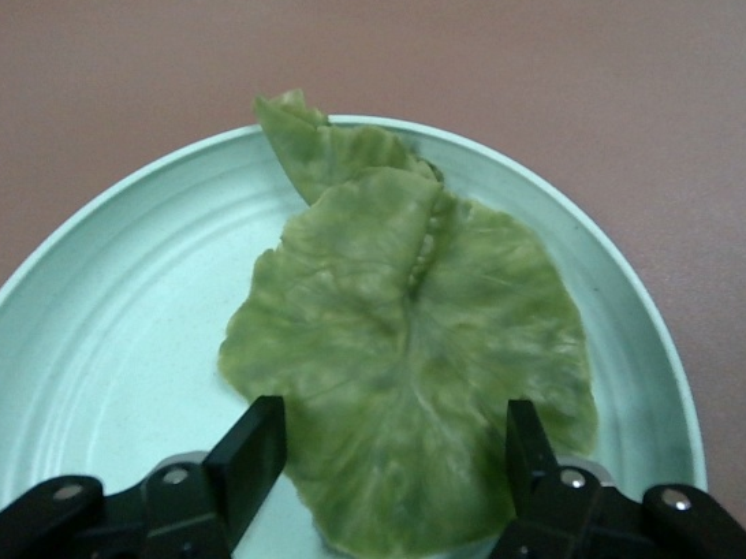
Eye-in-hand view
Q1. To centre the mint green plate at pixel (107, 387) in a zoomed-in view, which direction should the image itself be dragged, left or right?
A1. right

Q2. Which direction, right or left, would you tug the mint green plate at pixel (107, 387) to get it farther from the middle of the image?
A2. left

